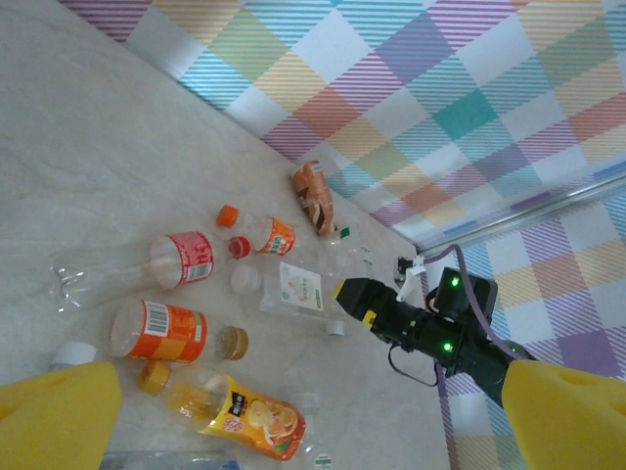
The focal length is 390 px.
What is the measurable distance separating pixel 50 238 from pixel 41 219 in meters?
0.02

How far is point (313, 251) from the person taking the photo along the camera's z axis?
708mm

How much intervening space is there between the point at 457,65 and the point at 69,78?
544 mm

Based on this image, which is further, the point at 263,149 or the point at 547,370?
the point at 263,149

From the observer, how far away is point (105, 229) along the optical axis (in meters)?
0.43

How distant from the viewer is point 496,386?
1.440 ft

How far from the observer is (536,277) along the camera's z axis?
883 mm

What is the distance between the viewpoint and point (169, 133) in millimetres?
553

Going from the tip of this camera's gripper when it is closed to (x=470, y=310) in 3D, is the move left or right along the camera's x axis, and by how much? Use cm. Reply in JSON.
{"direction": "right", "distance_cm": 20.6}

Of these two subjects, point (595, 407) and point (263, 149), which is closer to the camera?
point (595, 407)

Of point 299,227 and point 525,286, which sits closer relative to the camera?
point 299,227

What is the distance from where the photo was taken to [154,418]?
39.8cm

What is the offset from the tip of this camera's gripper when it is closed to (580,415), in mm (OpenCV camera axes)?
(48, -3, -25)

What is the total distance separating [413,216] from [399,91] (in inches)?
15.49

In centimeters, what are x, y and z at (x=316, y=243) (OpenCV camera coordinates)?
(1.7, 1.3, 72.1)

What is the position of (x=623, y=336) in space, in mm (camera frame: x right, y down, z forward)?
(613, 194, 738)

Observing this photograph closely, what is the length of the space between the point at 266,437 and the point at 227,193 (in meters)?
0.35

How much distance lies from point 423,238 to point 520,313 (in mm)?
300

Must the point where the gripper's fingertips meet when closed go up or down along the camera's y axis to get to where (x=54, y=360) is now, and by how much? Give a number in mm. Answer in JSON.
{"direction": "down", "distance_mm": 71}

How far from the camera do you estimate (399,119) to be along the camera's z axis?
2.254 ft

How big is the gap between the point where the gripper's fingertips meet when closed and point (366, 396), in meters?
0.64

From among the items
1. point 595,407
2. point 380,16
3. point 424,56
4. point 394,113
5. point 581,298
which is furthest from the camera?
point 581,298

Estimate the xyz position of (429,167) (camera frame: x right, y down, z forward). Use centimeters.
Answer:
(25.6, -14.3, 80.1)

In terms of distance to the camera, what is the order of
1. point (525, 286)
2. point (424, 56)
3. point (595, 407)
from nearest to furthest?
point (595, 407)
point (424, 56)
point (525, 286)

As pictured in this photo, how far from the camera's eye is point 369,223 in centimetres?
91.0

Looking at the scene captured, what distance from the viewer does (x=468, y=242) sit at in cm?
100.8

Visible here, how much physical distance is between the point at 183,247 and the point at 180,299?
8.0 cm
